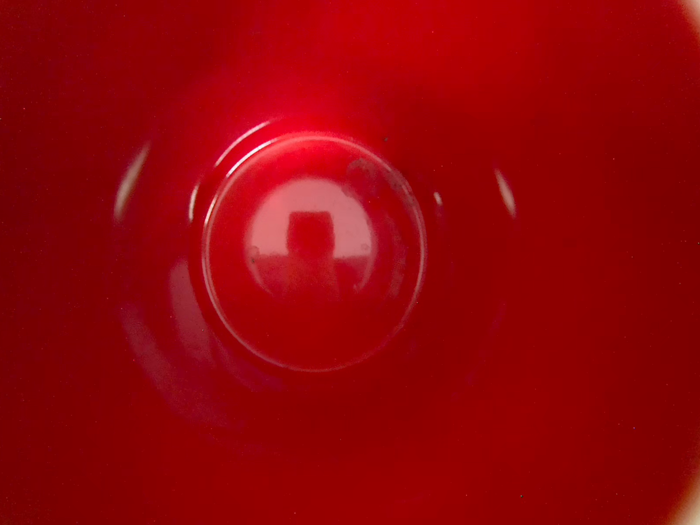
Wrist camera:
Find the depth of the point at x=299, y=468. Measure in inches. Digits only. -> 3
I need to know if the point at x=327, y=419 is closer than 4 inches to the camera. Reply YES or NO. -> YES
Is the point at x=291, y=487 more than 1 inch from where the picture was taken? Reply YES or NO. -> YES
Quick one: depth of the point at x=350, y=434 in inches? Digits only. -> 3
Say the depth of the point at x=336, y=441. Measure in inches. Digits only. -> 3
